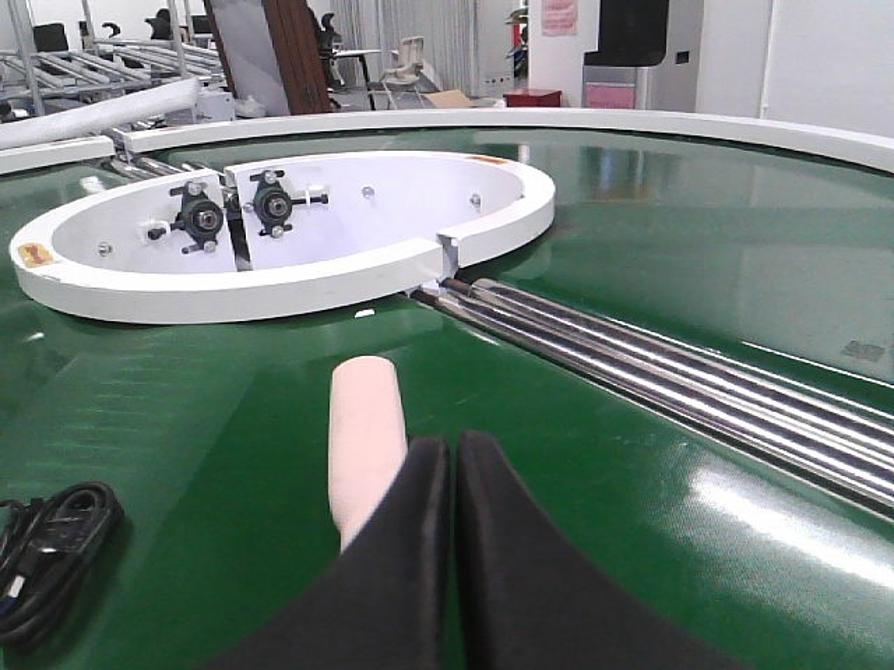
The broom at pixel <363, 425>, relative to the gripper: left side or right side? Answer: left
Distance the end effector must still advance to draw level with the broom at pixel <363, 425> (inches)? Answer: 8 in
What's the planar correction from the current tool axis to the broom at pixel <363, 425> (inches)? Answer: left: 2 in, down: 4 in
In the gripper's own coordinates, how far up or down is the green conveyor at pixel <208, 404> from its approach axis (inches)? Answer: down: 6 in
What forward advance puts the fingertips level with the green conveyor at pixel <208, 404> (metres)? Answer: 0.33 m
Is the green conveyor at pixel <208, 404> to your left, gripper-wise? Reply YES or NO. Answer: YES
